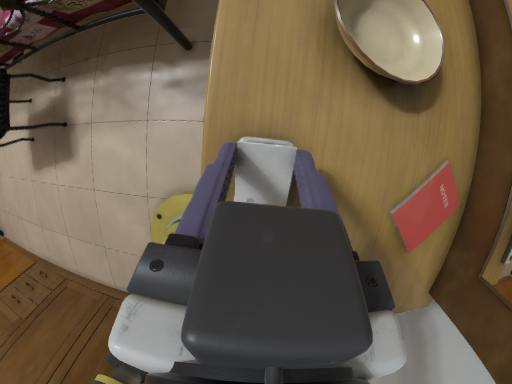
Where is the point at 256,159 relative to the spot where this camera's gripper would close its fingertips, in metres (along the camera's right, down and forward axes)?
(-0.007, 0.003, 0.000)

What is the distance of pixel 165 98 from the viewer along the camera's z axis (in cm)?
74.9

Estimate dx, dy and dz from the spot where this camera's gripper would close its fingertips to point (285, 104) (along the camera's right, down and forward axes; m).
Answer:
(0.020, -0.054, 0.023)

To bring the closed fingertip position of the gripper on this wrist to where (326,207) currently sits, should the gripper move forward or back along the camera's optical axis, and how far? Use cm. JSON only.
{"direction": "back", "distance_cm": 6.2}

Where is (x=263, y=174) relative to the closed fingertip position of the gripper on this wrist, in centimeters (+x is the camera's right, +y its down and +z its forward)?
(-0.2, 1.4, 0.7)

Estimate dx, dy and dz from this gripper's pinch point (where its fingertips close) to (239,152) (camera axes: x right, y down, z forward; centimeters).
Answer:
(-2.1, -0.2, -0.3)

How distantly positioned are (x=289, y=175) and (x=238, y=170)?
0.136 ft

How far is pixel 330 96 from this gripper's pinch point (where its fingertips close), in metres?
0.092

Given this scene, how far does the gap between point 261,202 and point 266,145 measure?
5.4 cm

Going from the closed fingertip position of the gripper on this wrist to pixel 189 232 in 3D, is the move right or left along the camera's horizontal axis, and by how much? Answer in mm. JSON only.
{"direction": "left", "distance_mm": 35}

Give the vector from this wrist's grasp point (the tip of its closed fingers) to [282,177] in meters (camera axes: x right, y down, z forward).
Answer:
(0.014, 0.017, 0.008)

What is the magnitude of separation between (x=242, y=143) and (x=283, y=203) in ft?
0.214

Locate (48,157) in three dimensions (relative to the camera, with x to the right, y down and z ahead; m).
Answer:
(-1.192, -0.198, 0.817)

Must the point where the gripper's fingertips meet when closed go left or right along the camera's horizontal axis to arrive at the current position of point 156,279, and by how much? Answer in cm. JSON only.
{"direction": "left", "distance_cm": 3.6}

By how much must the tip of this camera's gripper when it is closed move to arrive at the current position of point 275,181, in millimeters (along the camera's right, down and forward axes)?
(8, 20, 10)

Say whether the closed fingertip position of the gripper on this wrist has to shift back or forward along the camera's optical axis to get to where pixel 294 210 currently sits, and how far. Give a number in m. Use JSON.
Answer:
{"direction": "back", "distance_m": 0.116}

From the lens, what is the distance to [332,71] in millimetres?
178

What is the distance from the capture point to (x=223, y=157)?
138 millimetres

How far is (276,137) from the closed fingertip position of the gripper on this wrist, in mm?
42

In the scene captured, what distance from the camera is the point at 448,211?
0.210 m
